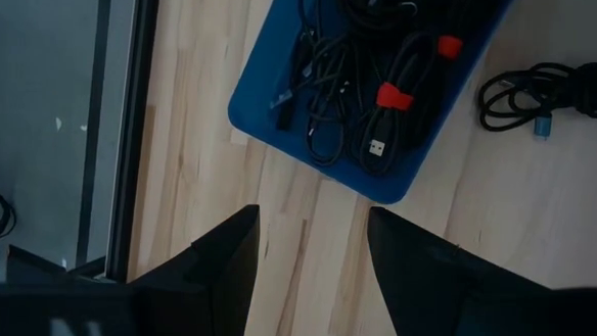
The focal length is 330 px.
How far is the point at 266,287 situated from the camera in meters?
0.405

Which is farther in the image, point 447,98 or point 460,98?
point 460,98

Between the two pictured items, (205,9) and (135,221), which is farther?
(135,221)

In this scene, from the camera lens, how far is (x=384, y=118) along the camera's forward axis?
0.290m

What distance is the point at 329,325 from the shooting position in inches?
15.14

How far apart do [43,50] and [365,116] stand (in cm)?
202.2

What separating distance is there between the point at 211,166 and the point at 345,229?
18.2 centimetres

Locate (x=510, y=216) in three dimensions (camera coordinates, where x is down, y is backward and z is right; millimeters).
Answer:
(46, -322, 204)

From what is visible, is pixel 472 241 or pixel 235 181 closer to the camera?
pixel 472 241

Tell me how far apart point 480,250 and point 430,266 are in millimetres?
309

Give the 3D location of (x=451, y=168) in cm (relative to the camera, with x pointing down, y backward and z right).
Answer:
(0.0, -33.4, 15.3)

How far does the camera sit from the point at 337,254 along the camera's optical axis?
0.375 m

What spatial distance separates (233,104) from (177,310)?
0.979 feet

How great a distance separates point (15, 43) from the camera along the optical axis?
1.721 m

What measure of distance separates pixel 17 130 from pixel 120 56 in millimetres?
811

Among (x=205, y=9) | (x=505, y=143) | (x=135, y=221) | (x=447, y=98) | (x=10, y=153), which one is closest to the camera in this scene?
(x=447, y=98)

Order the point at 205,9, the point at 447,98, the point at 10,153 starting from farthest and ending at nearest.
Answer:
the point at 10,153 > the point at 205,9 > the point at 447,98

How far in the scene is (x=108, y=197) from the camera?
1593mm

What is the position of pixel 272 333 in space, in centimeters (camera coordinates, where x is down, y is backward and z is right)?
(20.5, -40.7, -3.2)

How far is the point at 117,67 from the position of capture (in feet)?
5.014

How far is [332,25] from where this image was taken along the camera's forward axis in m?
0.339

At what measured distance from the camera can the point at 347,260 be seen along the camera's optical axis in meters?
0.373

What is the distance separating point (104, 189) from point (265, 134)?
5.088 ft
